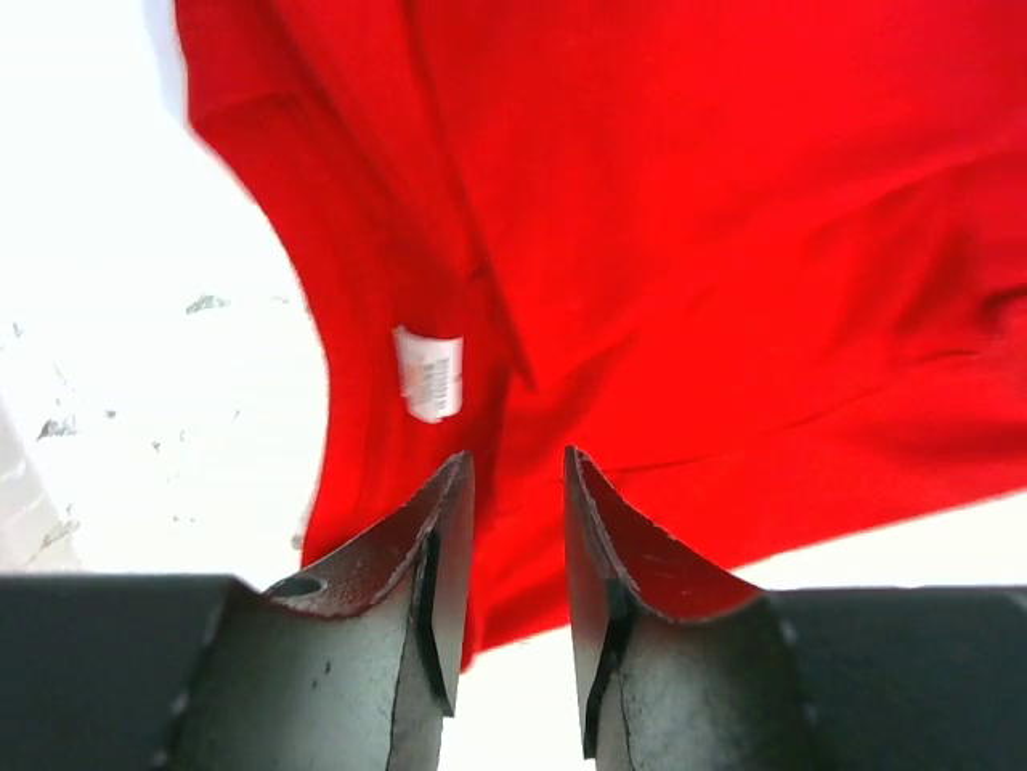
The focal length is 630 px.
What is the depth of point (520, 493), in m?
0.219
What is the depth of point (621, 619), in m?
0.065
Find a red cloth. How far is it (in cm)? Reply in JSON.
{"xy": [714, 233], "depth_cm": 20.6}
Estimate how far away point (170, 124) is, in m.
0.172
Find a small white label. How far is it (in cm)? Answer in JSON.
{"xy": [429, 362], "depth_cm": 19.5}
